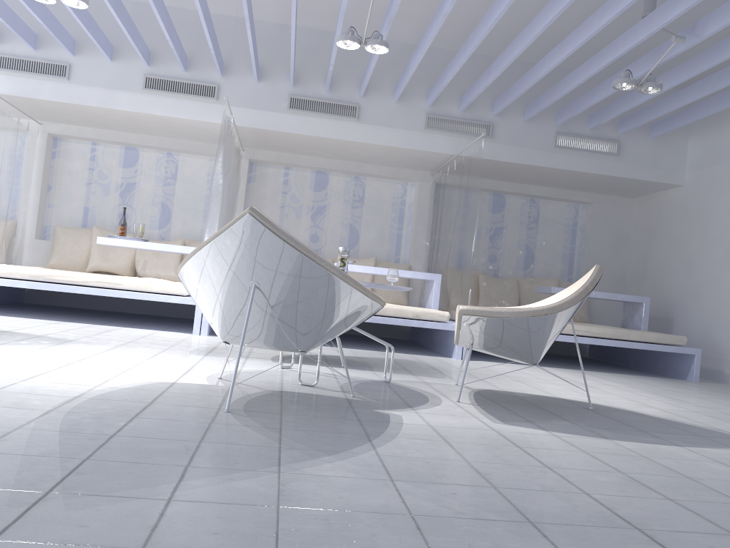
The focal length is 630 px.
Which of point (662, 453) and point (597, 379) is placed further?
point (597, 379)

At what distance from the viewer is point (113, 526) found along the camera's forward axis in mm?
1166

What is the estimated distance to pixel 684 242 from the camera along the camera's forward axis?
6710 millimetres

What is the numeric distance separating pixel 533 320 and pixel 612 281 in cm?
529

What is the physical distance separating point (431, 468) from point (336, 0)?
494cm

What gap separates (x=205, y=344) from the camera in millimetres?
4492

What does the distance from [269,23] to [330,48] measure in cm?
64

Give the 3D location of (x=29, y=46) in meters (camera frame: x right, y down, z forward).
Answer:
(-3.13, -2.13, 5.91)

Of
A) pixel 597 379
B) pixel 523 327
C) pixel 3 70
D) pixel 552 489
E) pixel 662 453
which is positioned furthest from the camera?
pixel 3 70

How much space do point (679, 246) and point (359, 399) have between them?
208 inches

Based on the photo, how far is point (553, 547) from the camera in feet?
4.23

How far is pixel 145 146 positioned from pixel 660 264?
19.6ft

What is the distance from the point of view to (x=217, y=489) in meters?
1.43

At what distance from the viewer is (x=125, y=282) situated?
513cm

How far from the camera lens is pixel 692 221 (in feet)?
21.7

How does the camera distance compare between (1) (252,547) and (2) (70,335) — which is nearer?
(1) (252,547)

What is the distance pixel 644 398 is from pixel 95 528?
12.1ft

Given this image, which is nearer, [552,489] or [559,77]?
[552,489]

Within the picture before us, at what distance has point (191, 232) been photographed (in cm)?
734

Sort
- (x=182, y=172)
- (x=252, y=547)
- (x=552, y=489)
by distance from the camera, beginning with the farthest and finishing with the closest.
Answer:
(x=182, y=172) > (x=552, y=489) > (x=252, y=547)

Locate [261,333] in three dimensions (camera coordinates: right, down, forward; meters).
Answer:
(-0.42, 0.24, 2.55)

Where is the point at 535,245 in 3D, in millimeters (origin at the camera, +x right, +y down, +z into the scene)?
(2121, -359, 7852)

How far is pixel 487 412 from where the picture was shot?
2.88 m
